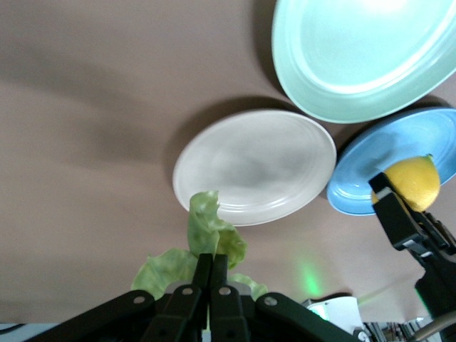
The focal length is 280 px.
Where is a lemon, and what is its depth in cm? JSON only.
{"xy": [414, 177], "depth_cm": 31.6}
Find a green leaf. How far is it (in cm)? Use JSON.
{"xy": [211, 235], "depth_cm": 15.9}
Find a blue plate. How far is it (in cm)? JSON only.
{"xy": [420, 132], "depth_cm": 33.4}
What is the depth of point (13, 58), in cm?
22.2
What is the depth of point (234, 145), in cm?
31.4
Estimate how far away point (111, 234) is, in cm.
41.7
